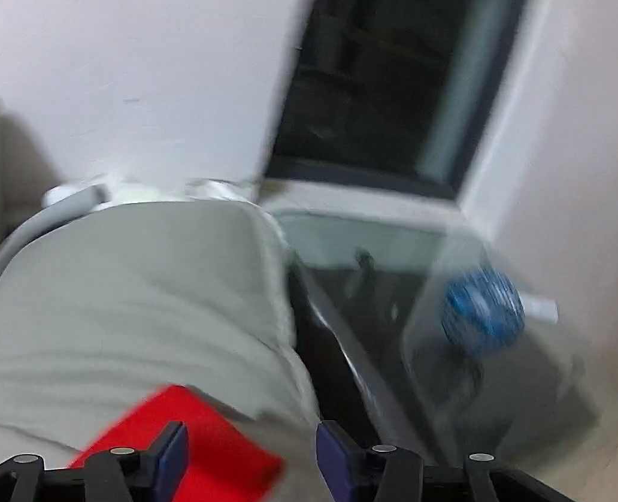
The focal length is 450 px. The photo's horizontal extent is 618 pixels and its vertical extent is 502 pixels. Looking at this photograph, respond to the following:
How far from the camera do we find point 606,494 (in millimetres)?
865

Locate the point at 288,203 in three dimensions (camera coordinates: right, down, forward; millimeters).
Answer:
(-31, -72, 680)

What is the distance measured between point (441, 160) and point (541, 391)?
0.53 metres

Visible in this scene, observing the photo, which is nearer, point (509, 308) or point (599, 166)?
point (509, 308)

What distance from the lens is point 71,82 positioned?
0.45 meters

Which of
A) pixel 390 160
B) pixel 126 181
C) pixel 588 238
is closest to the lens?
pixel 126 181

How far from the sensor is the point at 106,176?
51.2 centimetres

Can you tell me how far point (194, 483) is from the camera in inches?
8.10

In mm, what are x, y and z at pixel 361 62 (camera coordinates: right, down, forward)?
(92, -318, 701)

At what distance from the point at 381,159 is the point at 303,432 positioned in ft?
2.05

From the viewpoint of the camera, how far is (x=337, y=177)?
30.38 inches

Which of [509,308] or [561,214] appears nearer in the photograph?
[509,308]

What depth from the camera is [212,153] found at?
0.57m

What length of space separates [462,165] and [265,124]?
48.0cm

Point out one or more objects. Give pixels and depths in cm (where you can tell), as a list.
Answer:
- smeared blue ball (482,313): 42.8 cm
- cushion (133,310): 30.7 cm
- dark window (402,54)
- glass table (431,292)

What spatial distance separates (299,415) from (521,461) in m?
0.24

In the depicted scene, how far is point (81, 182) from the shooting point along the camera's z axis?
512mm

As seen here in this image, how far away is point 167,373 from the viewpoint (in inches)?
10.73
